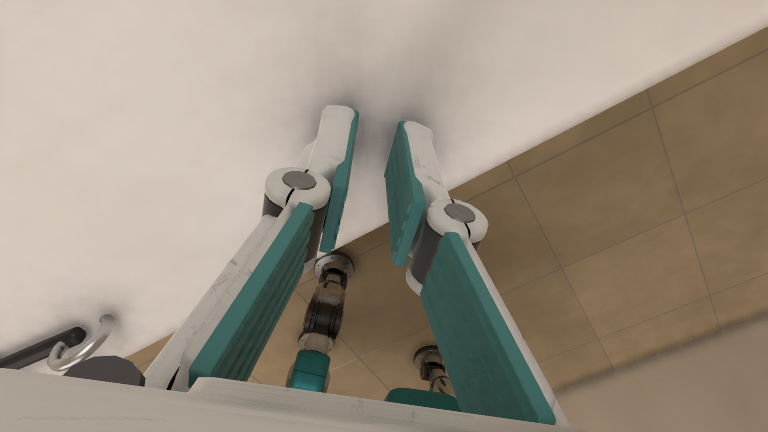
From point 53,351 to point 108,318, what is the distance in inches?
1.13

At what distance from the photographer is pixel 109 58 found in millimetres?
170

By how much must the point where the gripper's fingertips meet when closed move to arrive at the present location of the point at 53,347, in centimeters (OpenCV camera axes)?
(-15.5, 8.2, 6.0)

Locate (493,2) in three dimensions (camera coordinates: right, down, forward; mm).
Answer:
(37, -72, 163)

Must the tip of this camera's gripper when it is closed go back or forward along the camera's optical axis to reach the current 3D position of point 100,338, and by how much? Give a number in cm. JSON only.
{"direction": "forward", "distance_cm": 5.0}

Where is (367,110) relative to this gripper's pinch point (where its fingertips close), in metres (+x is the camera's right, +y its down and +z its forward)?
(-0.002, -0.022, 0.011)

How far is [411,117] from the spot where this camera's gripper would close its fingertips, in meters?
0.028

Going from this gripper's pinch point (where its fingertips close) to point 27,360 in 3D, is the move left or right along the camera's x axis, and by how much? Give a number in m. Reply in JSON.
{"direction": "left", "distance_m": 0.173}

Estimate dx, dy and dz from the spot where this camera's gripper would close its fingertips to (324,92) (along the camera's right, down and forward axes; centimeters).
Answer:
(-1.8, -2.7, 0.7)

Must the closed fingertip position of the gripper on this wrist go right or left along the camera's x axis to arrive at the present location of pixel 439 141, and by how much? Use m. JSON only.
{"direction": "right", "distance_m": 0.026}

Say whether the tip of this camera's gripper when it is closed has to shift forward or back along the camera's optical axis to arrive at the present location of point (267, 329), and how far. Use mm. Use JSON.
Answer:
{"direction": "back", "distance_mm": 68}

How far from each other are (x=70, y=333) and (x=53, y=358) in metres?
0.014

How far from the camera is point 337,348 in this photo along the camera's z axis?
133.0 cm

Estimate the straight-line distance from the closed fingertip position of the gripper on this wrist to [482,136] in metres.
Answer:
0.049

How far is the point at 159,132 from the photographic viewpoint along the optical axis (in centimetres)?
18.5

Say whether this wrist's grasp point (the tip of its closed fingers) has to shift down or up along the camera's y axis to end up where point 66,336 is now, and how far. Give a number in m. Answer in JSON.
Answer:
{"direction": "down", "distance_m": 0.077}

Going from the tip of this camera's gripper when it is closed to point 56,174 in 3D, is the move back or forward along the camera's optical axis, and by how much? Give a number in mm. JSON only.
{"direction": "forward", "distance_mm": 22}

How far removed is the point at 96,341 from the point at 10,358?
2.42 inches

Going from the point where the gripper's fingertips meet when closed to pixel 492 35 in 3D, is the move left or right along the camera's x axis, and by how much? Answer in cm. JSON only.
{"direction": "right", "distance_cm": 4.2}

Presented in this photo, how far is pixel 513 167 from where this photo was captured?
1041 millimetres
